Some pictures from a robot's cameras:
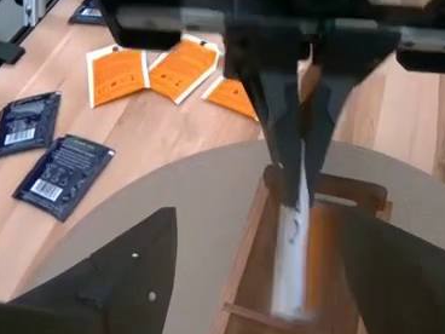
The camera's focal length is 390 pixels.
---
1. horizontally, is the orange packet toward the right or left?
Left.
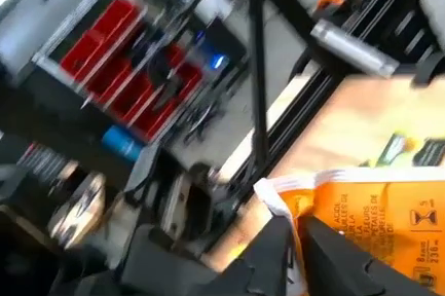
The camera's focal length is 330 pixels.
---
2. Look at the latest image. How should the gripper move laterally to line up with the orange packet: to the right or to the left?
Right.
